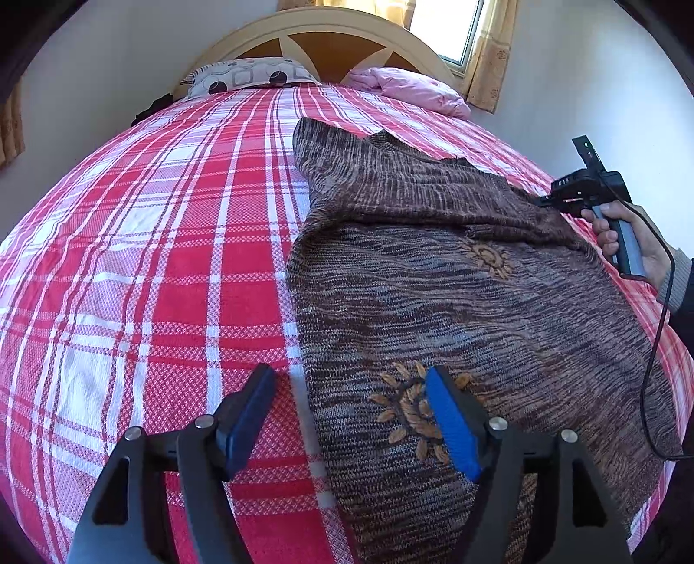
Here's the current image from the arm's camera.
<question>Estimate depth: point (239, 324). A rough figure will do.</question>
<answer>The camera is 0.13 m from point (239, 324).</answer>
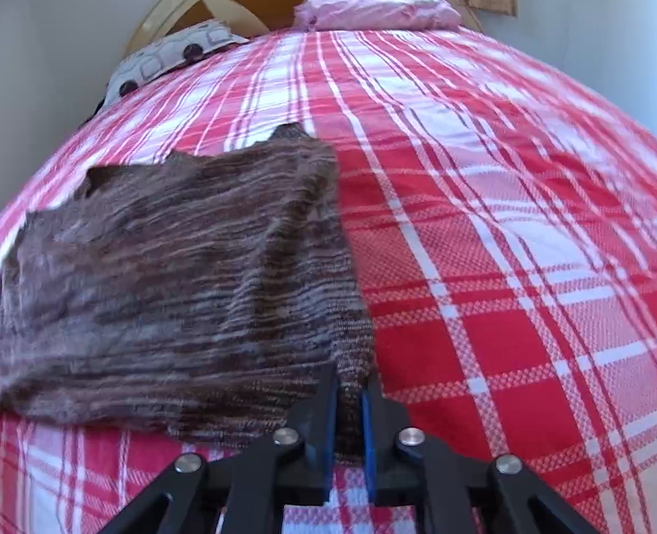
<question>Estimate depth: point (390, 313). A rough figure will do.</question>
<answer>The camera is 0.15 m from point (390, 313).</answer>
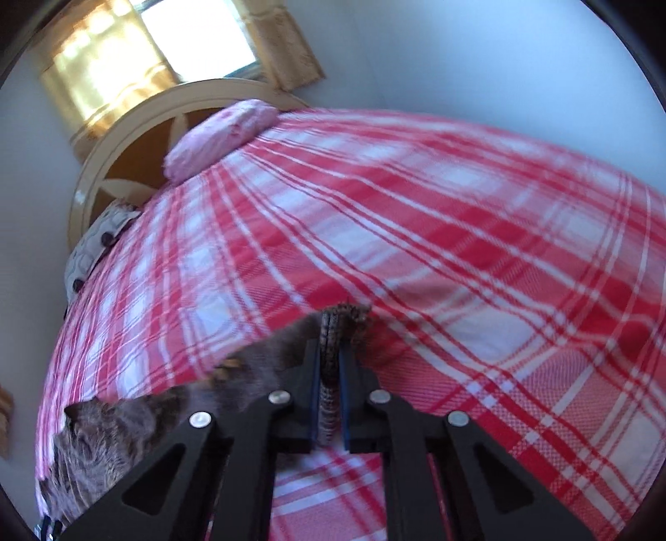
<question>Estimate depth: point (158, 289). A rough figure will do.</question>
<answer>The camera is 0.34 m from point (158, 289).</answer>
